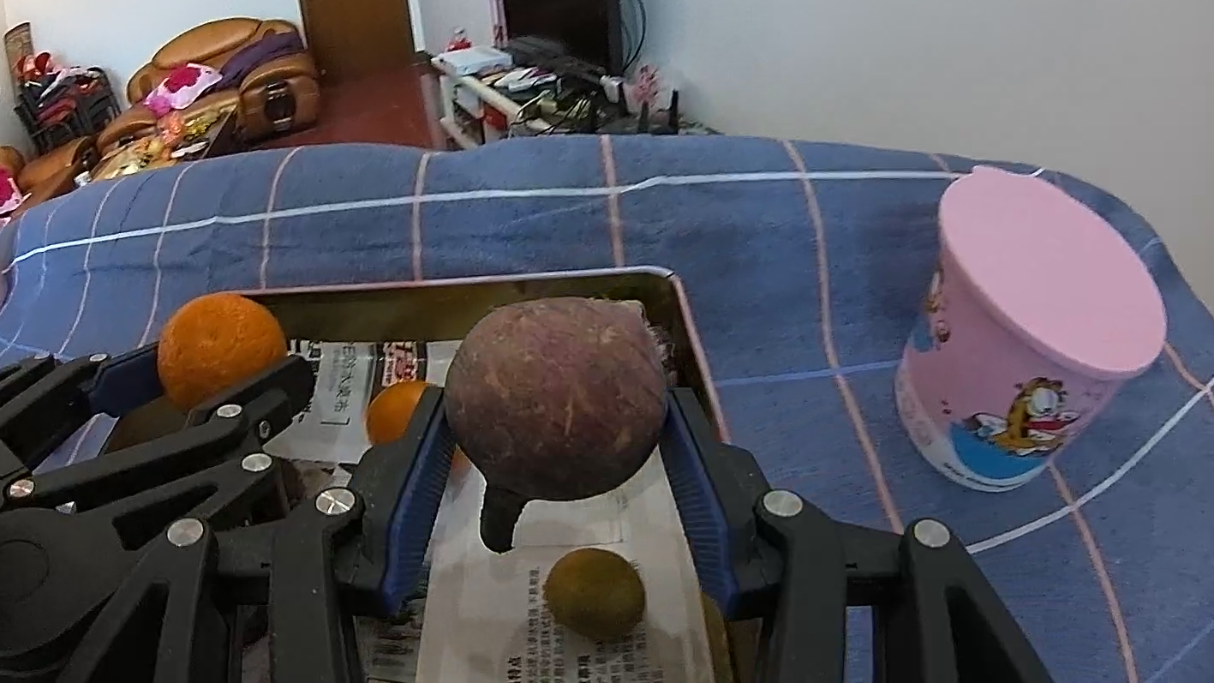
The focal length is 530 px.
Can you see the round purple-brown fruit?
Yes.
Locate the small green-brown fruit and estimate the distance from the camera (mm).
column 593, row 594, 116 millimetres
